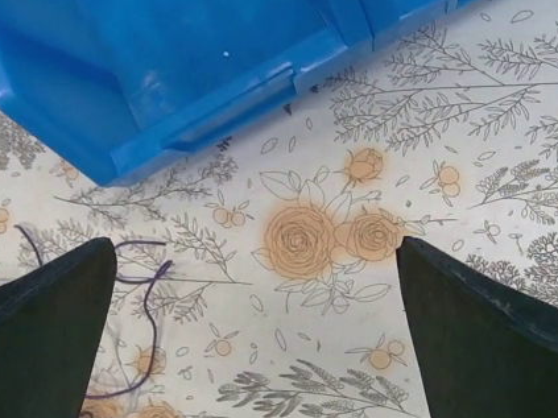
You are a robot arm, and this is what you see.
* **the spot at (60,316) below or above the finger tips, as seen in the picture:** below
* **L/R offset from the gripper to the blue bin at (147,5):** 69 mm to the left
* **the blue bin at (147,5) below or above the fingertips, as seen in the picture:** above
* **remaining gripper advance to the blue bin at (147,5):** 206 mm
